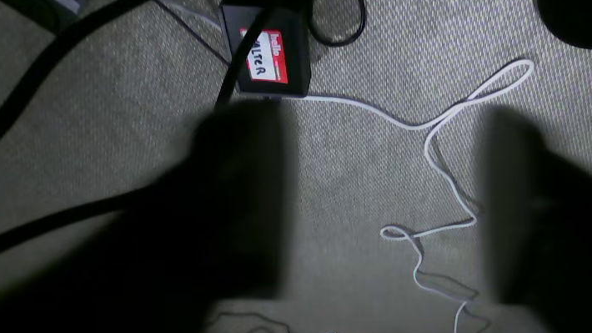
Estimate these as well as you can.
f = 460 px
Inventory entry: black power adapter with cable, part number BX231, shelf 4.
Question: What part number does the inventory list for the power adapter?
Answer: The inventory lists the power adapter as part number BX231.

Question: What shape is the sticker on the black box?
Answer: Roughly rectangular

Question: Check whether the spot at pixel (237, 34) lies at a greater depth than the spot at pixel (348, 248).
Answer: no

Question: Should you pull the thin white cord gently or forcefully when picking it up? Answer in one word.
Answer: Gently

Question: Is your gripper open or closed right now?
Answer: It's open

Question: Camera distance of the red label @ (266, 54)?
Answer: 590 mm

